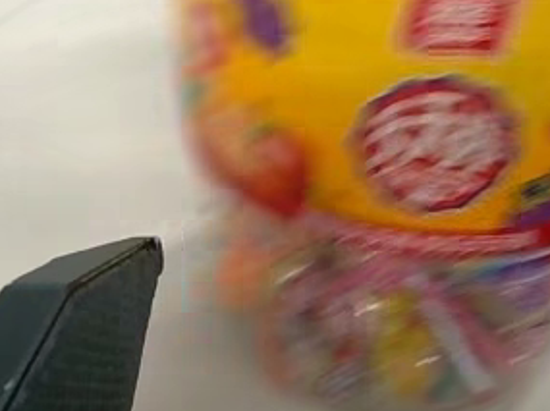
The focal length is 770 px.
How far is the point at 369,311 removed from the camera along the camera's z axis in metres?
0.180

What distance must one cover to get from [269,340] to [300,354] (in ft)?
0.034

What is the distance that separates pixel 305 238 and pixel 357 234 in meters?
0.013

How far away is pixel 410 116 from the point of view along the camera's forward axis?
136 mm

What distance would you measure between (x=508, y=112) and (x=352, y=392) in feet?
0.329

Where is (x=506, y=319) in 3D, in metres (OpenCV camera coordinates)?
(0.058, 0.029, 0.186)

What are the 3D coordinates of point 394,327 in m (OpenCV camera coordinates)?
(0.029, 0.030, 0.183)

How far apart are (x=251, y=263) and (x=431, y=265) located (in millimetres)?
48

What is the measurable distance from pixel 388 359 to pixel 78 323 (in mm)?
129

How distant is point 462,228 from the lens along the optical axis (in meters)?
0.151

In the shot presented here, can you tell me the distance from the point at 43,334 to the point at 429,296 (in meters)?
0.117

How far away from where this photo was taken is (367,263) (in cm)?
16.5

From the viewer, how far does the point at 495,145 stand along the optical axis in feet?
0.453

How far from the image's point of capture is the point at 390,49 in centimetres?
12.8

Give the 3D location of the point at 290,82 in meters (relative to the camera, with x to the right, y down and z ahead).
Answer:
(0.003, -0.023, 0.141)

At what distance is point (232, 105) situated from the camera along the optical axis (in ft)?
0.508

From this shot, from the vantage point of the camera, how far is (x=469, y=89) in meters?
0.131

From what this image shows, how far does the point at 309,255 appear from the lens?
0.170 m
